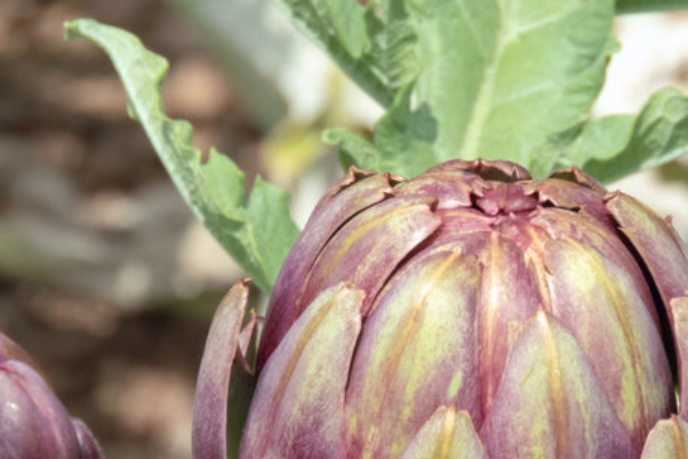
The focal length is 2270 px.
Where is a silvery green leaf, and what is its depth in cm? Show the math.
Pixel: (195, 176)
Endpoints: (87, 20), (279, 266)
Size in pixels = √((279 - 87)² + (266 - 20)²) = 312 px
Actual size ≈ 6.3 cm
Depth = focal length × actual size / size in pixels = 2270 × 6.3 / 312 = 45.8 cm
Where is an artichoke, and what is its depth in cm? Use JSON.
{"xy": [474, 444], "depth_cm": 36.4}
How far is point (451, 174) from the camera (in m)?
0.401
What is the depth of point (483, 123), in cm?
49.4
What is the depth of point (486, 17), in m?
0.494
